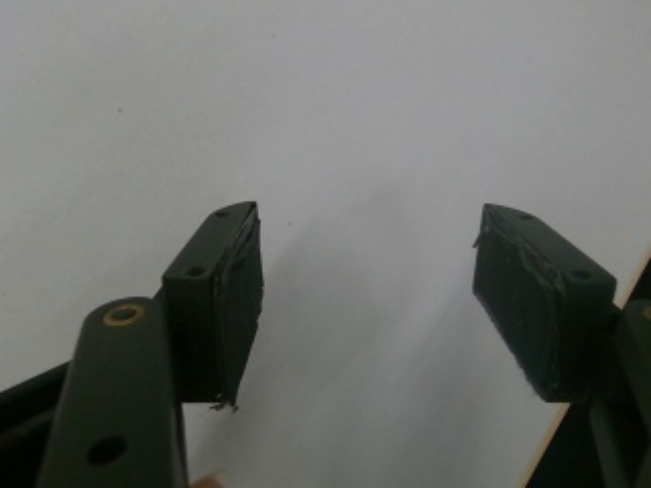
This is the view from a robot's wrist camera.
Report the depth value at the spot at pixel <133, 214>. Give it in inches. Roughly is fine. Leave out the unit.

5

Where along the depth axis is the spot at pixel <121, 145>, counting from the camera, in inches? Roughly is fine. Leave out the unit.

5

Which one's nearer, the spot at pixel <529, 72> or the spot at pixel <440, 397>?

spot at pixel <440, 397>

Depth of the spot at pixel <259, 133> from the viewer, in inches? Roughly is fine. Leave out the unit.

6

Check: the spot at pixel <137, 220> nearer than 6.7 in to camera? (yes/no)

Yes.

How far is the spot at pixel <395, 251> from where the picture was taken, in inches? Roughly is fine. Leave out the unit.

5

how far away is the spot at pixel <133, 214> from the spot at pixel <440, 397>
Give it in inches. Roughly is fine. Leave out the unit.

4

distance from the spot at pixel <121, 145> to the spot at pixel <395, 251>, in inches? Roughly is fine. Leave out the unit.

4

